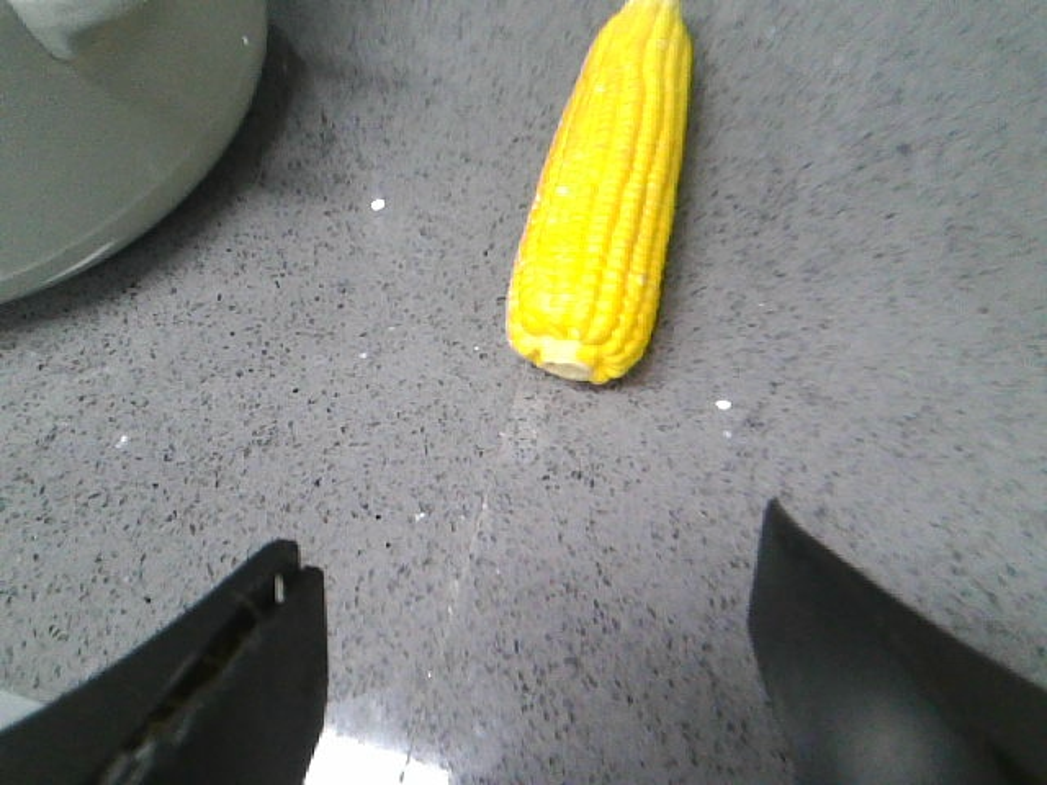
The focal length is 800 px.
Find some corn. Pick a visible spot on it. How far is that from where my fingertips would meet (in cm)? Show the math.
Where the fingertips would meet: at (538, 594), depth ≈ 11.7 cm
Corn: at (591, 257), depth ≈ 26.5 cm
Forward = object depth − fingertip depth = 26.5 − 11.7 = 14.8 cm
Right of the fingertips ≈ 2.1 cm
Down from the fingertips ≈ -7.0 cm
Total distance = √(forward² + right² + down²) = √(14.8² + 2.1² + (-7.0)²) = 16.5 cm
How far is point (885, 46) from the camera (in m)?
0.350
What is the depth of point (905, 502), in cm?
26.9
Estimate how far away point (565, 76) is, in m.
0.359
